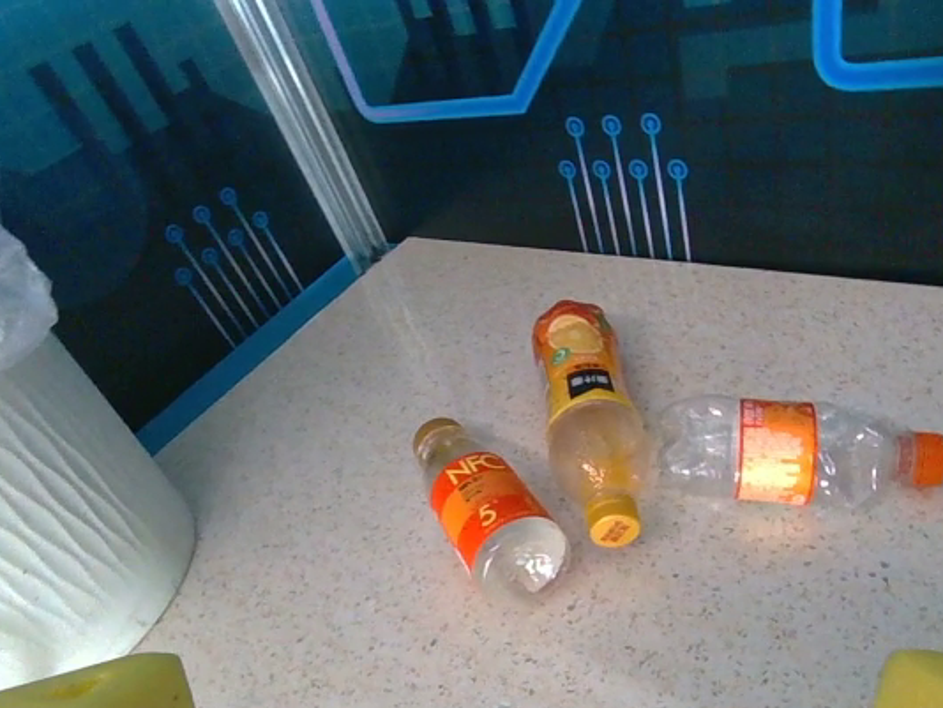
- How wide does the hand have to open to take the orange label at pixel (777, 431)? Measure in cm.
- 4.0 cm
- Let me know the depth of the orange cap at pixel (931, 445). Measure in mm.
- 371 mm
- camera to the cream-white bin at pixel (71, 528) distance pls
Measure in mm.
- 425 mm
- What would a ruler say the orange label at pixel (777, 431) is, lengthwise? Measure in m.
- 0.056 m
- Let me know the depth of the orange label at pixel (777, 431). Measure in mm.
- 379 mm
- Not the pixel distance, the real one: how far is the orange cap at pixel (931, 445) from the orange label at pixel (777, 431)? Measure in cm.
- 8.2 cm
